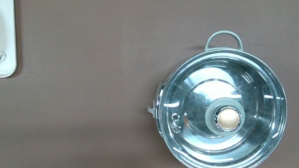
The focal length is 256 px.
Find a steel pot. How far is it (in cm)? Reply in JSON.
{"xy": [222, 118], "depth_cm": 42.3}
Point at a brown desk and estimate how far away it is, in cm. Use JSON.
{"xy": [87, 138], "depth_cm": 62.2}
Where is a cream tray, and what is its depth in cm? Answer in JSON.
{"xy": [4, 34], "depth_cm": 59.0}
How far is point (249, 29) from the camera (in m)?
0.585
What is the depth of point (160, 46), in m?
0.593
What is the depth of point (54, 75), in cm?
60.5
